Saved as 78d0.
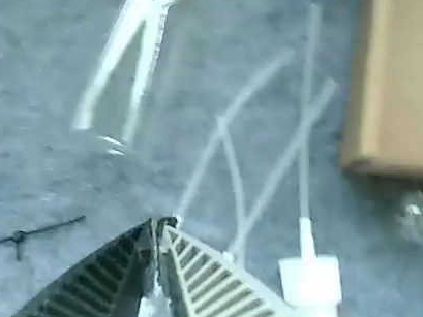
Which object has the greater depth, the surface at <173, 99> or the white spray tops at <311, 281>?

Between the white spray tops at <311, 281> and the surface at <173, 99>, the one that lies farther from the camera is the surface at <173, 99>.

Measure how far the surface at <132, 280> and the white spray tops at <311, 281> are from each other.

The segment joining the surface at <132, 280> and the white spray tops at <311, 281> has a length of 9.0 centimeters.

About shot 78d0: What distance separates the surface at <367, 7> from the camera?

The surface at <367, 7> has a depth from the camera of 17.8 centimeters.

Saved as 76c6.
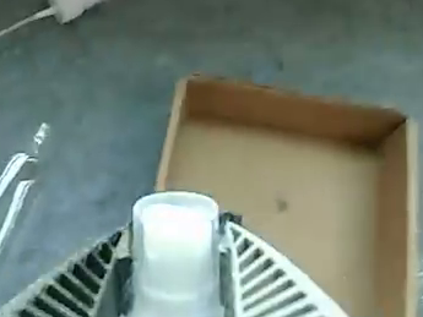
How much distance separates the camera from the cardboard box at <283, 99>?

The distance between the lens and the cardboard box at <283, 99> is 36.9 centimeters.

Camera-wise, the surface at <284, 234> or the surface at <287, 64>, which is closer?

Out of the surface at <284, 234> and the surface at <287, 64>, closest to the camera is the surface at <284, 234>.

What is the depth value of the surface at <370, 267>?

From where the picture was taken, the surface at <370, 267> is about 36.5 centimeters away.

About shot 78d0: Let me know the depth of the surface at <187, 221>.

Seen from the camera, the surface at <187, 221> lies at a depth of 20.4 centimeters.

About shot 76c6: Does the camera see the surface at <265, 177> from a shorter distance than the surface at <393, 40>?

yes

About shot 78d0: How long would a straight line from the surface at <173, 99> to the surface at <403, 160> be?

Taking depth into account, the surface at <173, 99> and the surface at <403, 160> are 9.8 centimeters apart.

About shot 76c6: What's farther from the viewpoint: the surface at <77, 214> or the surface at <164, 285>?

In terms of distance to the camera, between the surface at <77, 214> and the surface at <164, 285> the larger belongs to the surface at <77, 214>.

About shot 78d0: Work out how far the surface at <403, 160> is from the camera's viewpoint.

As far as I can tell, the surface at <403, 160> is 16.4 centimeters from the camera.

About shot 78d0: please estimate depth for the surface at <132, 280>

The camera sees the surface at <132, 280> at a depth of 11.2 centimeters.

